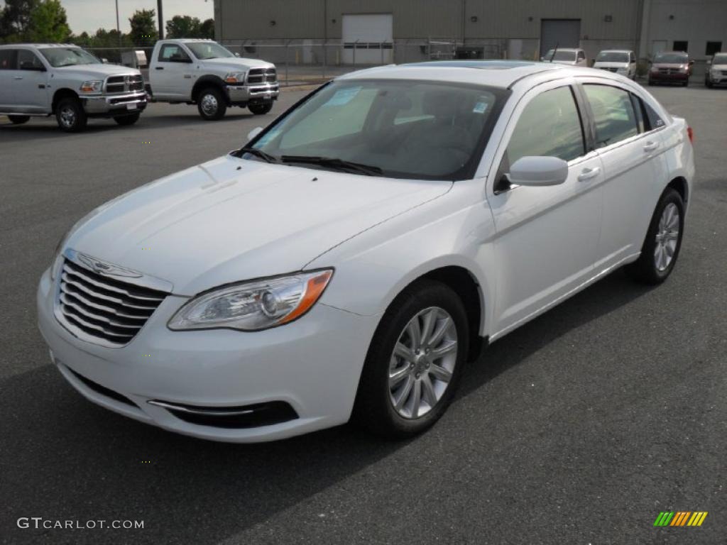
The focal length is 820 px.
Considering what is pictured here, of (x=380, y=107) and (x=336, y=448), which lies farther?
(x=380, y=107)

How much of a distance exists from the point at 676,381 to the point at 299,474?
219 centimetres

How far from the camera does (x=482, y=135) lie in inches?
167

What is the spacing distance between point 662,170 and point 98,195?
6673mm

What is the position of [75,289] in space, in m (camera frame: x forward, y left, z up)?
(3.58, 1.26, -0.08)

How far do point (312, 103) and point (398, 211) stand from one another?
1.83m

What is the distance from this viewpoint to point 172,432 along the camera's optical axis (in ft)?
11.7

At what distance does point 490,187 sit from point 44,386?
2534 millimetres

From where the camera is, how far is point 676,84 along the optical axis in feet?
133

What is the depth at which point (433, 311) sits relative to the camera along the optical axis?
367cm

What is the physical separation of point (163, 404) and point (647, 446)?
2.14 m

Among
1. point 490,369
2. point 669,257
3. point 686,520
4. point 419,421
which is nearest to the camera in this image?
point 686,520

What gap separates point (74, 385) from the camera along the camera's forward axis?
3.57 metres

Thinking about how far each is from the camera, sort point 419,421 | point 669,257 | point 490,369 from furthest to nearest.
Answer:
point 669,257, point 490,369, point 419,421

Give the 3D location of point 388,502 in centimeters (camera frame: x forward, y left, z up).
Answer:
(326, -10, -91)

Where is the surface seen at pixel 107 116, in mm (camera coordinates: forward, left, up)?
(18359, 5729, 3489)

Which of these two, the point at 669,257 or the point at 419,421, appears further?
the point at 669,257

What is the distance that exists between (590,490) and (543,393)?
3.12ft

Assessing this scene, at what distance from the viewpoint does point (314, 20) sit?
63.3 m

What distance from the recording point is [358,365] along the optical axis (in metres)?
3.35

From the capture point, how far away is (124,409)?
333 centimetres

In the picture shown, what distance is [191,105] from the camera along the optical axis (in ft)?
80.2

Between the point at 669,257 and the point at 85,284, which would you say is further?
the point at 669,257
